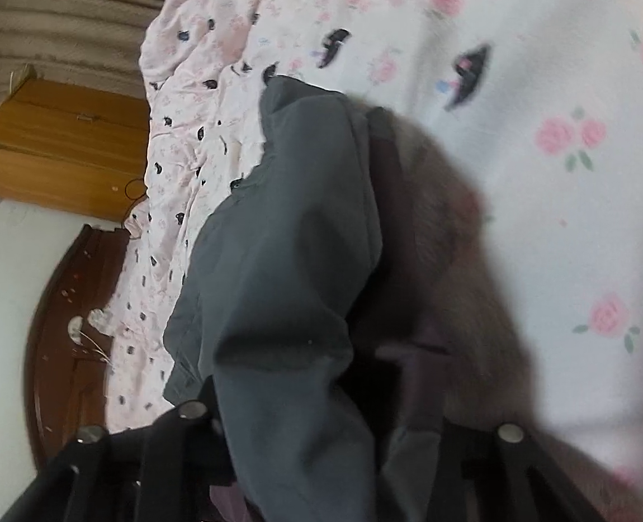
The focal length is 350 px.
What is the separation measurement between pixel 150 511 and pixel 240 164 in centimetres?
33.2

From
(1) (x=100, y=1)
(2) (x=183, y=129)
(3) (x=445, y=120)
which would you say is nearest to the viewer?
(3) (x=445, y=120)

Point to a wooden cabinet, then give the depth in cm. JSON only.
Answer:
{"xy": [67, 147], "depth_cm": 132.6}

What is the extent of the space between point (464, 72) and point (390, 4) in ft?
0.29

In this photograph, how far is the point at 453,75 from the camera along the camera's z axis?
0.11 meters

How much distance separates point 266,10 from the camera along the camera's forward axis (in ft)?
1.16

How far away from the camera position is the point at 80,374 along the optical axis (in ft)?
3.98

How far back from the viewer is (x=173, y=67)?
2.046 feet

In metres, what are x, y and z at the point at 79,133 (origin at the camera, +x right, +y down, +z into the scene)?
(-1.266, -0.672, 1.392)

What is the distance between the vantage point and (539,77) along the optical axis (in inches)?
3.01

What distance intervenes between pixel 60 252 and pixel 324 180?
6.473 feet

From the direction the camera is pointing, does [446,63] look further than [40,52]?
No

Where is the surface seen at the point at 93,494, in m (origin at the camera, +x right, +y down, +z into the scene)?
(-0.044, 0.047, 0.045)

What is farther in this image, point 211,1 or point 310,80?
point 211,1

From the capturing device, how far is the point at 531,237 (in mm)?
79

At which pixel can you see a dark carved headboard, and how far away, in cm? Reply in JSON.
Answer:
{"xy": [67, 343], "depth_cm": 125.6}

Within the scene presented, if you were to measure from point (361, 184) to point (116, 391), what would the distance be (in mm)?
1205

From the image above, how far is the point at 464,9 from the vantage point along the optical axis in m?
0.10

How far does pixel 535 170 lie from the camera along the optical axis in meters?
0.08
